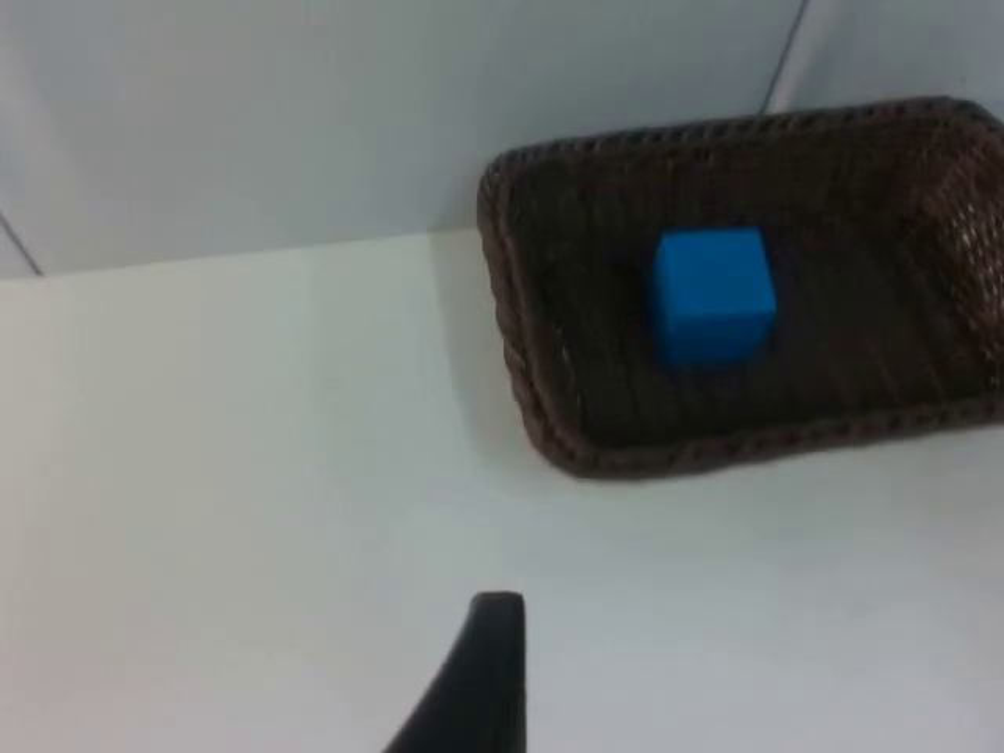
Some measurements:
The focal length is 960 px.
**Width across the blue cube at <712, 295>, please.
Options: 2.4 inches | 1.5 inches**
2.4 inches

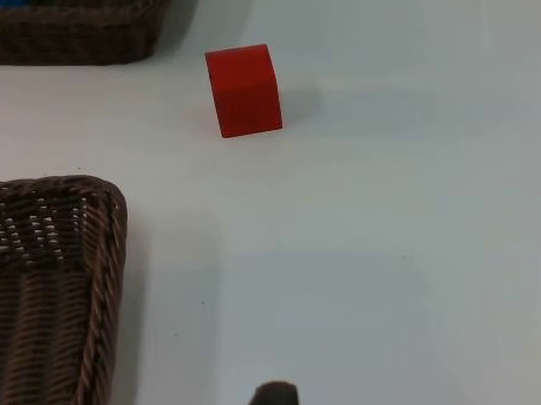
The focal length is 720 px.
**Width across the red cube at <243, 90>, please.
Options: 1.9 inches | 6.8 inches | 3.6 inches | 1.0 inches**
1.9 inches

